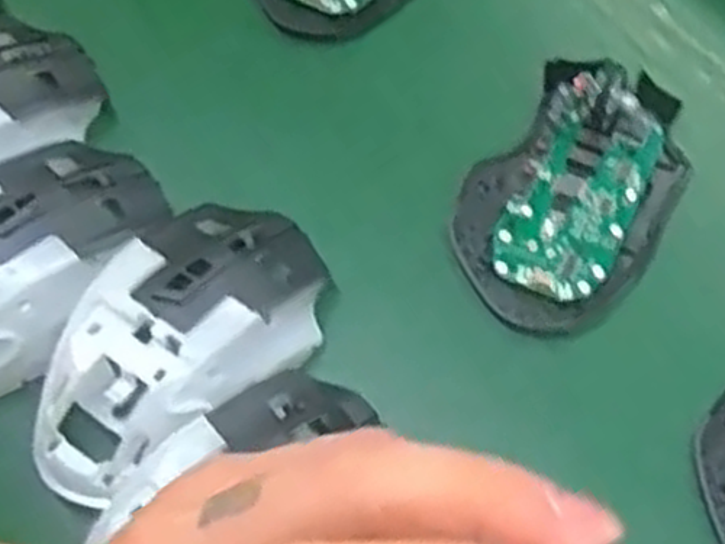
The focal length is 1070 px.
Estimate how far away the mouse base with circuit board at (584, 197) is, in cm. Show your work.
Edge pixels: (654, 81), (490, 312)
True size ≈ 10.9 cm
Size in pixels = √((654 − 490)² + (312 − 81)²) = 283 px
Distance from the camera = focal length × true size ÷ size in pixels = 1070 × 10.9 ÷ 283 = 41.2 cm
